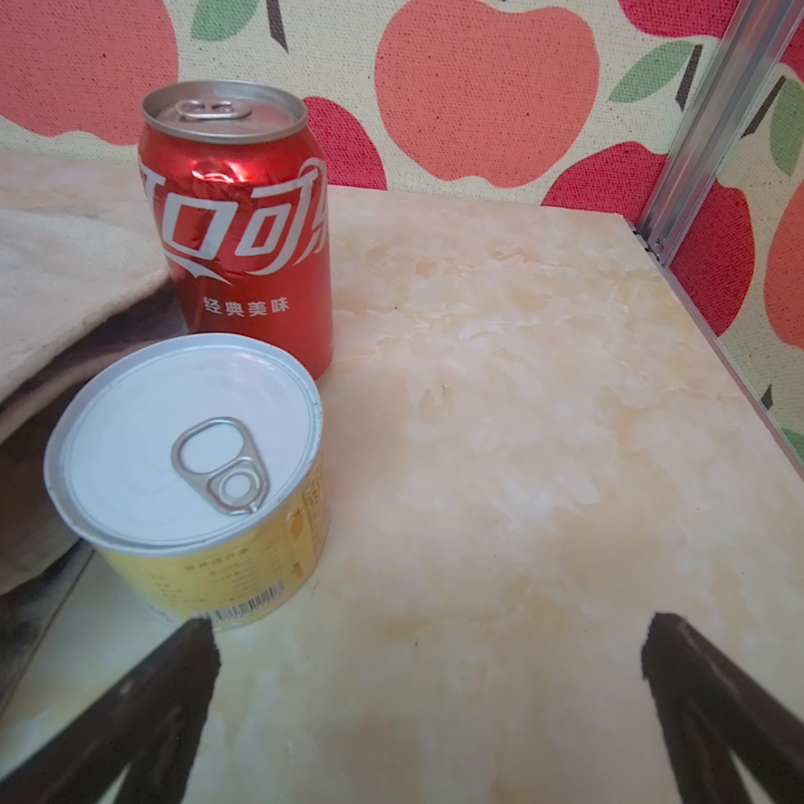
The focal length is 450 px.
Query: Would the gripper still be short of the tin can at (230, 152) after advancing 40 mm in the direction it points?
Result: yes
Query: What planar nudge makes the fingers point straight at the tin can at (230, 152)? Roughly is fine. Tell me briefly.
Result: Go 67 mm left and 86 mm up.
